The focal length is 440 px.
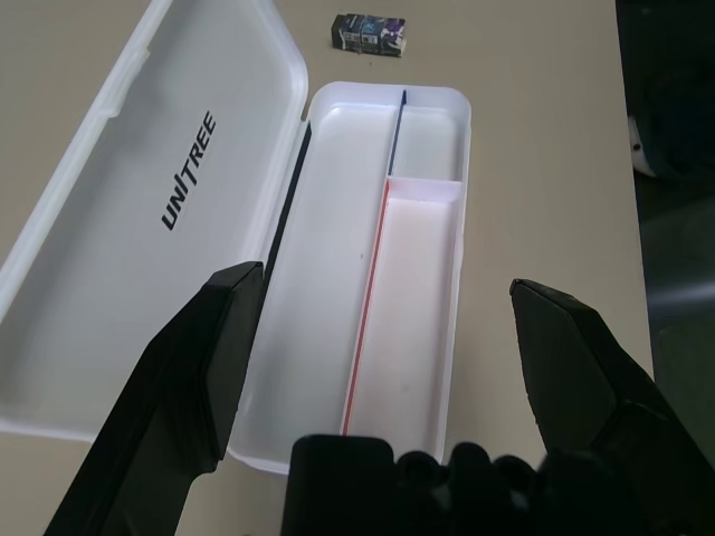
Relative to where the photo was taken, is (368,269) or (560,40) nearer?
(368,269)

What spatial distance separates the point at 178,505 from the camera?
3.13 inches

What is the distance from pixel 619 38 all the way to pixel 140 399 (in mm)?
304

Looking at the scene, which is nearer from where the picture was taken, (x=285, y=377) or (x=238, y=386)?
(x=238, y=386)

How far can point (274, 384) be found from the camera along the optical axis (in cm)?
18.1

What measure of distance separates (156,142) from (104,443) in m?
0.121

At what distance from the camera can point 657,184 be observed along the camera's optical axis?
102.2 centimetres

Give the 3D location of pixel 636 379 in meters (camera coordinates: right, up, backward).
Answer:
(0.051, -0.020, -0.080)

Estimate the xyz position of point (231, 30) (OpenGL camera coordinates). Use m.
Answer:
(-0.055, 0.106, -0.195)

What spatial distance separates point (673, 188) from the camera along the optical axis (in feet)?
3.316

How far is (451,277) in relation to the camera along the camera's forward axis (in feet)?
0.643

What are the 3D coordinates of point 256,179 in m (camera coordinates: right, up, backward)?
(-0.047, 0.042, -0.207)

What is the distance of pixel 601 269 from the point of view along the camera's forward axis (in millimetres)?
192

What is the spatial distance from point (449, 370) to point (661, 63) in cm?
127.5

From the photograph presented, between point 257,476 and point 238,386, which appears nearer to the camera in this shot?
point 238,386

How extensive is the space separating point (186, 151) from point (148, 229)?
0.037 meters

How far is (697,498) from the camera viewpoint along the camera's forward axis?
6.5 centimetres

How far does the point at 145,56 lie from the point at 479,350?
167mm

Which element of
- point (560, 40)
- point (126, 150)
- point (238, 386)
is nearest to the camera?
point (238, 386)

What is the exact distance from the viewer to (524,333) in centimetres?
11.3

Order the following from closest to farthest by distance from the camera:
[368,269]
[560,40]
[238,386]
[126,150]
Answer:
1. [238,386]
2. [126,150]
3. [368,269]
4. [560,40]

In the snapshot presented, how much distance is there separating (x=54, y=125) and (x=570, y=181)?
30.4cm

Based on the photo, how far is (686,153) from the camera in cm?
93.1
